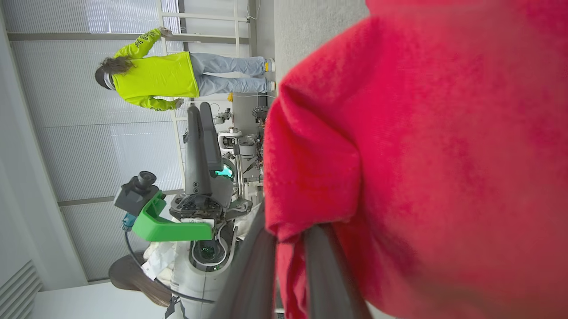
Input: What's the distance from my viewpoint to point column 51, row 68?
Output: It's about 2.3 m away.
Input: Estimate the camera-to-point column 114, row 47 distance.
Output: Point column 114, row 47 sits about 2.4 m away.
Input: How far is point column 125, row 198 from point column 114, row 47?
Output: About 3.1 m, straight-line.
